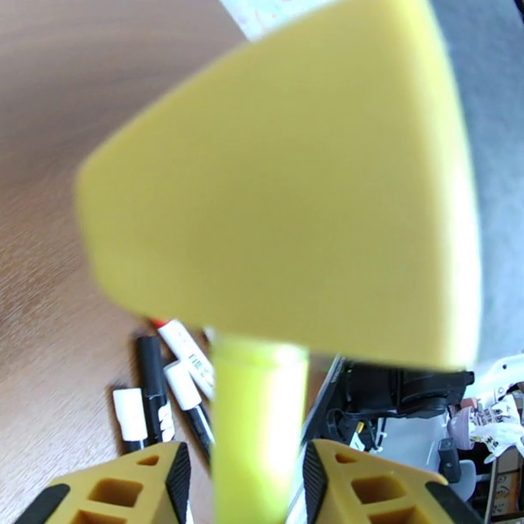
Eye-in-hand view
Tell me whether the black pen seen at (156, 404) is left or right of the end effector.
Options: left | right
left
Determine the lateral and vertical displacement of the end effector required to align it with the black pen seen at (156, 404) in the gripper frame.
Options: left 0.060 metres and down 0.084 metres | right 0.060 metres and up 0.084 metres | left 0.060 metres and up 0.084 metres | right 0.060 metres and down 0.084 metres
left 0.060 metres and down 0.084 metres
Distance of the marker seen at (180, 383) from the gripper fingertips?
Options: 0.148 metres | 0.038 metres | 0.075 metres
0.148 metres
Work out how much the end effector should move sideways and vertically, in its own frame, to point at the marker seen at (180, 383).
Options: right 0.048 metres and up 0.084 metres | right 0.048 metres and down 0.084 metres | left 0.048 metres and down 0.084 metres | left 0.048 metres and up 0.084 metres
left 0.048 metres and down 0.084 metres
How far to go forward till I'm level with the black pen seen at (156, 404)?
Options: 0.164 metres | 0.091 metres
0.091 metres
